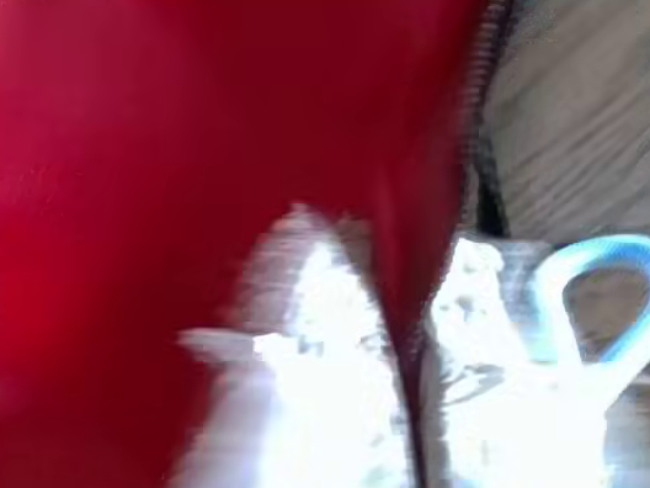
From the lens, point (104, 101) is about 18.4 cm away.
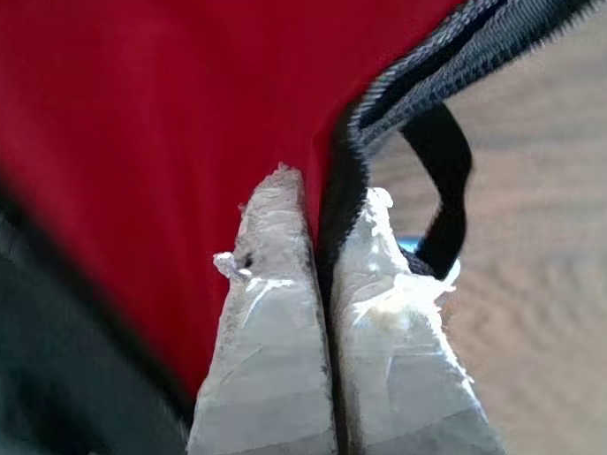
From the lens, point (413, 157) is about 30.0 cm away.
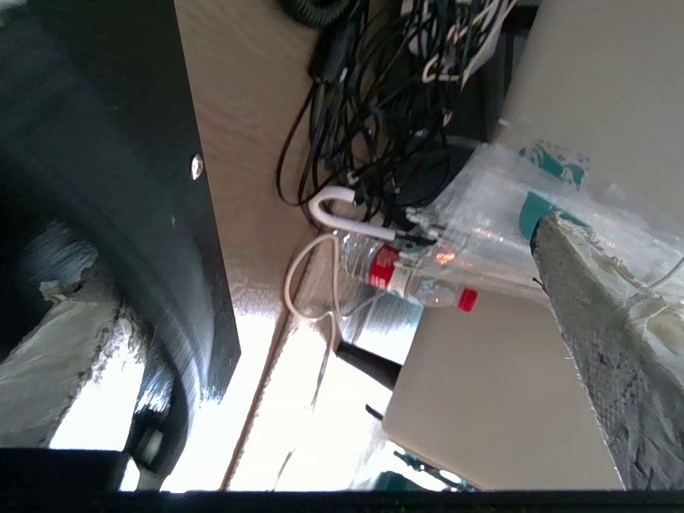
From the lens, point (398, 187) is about 58.6 cm away.
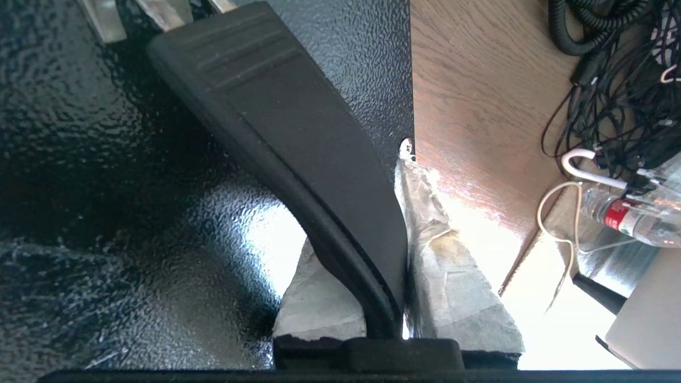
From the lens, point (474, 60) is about 52.9 cm away.
